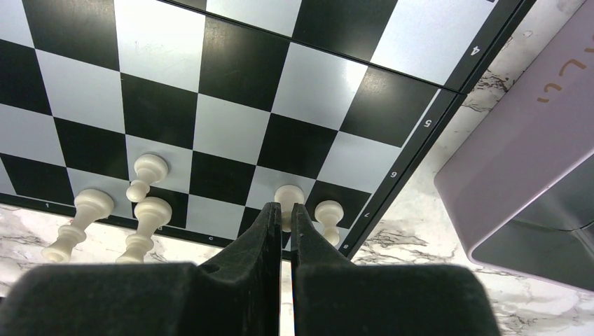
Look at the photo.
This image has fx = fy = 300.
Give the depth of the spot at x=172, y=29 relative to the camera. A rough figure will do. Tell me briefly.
About 11 cm from the camera.
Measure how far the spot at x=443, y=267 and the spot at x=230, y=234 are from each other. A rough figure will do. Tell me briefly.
About 17 cm, straight-line.
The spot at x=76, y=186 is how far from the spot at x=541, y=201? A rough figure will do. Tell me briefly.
My estimate is 27 cm.
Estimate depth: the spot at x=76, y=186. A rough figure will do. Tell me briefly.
I'd say 17 cm.
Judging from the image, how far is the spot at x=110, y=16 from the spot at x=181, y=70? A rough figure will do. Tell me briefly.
Just about 3 cm.
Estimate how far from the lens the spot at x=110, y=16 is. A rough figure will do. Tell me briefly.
I'd estimate 11 cm.
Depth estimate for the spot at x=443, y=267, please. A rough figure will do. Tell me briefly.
Depth: 3 cm.
